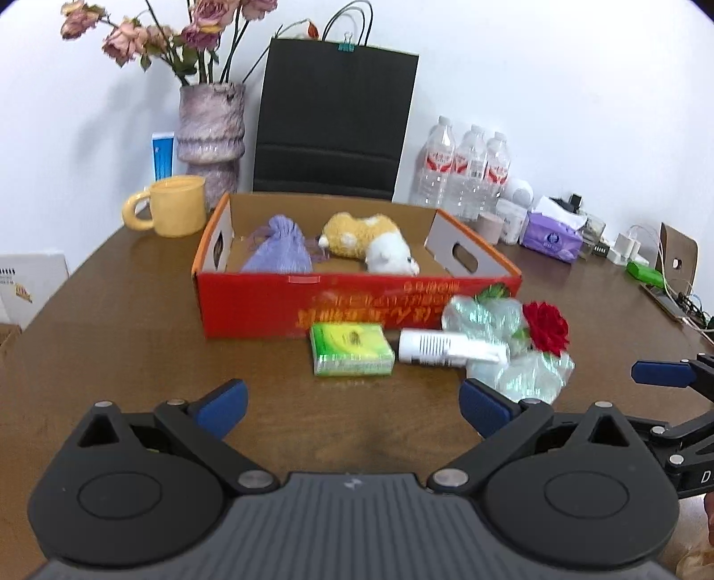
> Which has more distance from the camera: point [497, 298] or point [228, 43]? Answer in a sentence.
Ranking point [228, 43] and point [497, 298] by depth, the farther comes out as point [228, 43].
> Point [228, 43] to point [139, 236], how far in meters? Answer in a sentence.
The estimated distance from point [139, 236] to point [228, 43] is 0.422 metres.
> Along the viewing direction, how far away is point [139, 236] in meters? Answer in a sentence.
Along the camera's viewing axis, point [139, 236] is 0.447 metres out.
